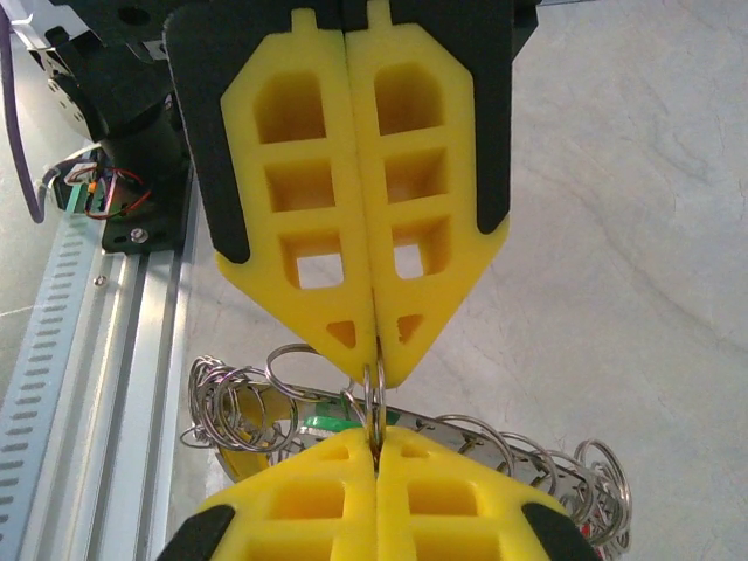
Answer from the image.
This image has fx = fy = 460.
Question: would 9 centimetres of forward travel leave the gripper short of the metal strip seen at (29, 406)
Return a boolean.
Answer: true

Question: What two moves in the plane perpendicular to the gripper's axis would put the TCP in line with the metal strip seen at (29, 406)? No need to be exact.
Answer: left: 25 centimetres; down: 15 centimetres

